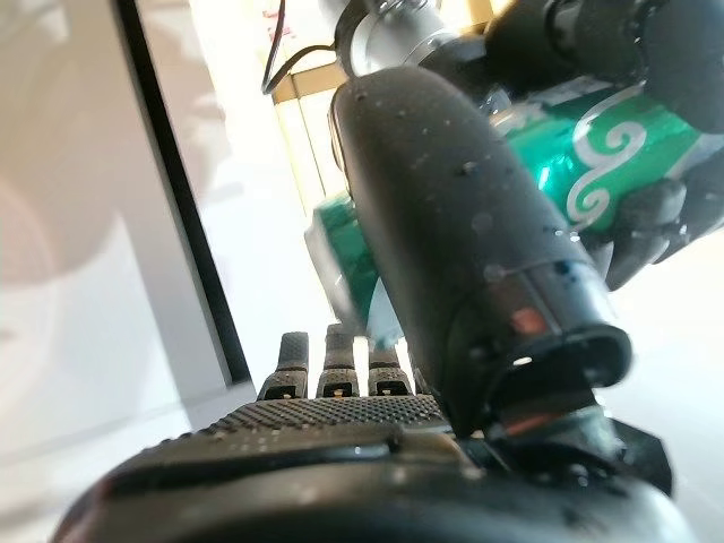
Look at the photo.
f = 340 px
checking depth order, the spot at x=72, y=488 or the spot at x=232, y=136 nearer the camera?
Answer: Looking at the spot at x=72, y=488 and the spot at x=232, y=136, what sits nearer the lens is the spot at x=232, y=136.
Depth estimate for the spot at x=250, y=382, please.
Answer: The spot at x=250, y=382 appears at a camera distance of 31.7 centimeters.
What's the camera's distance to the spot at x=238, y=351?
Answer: From the lens, the spot at x=238, y=351 is about 31.6 centimeters away.
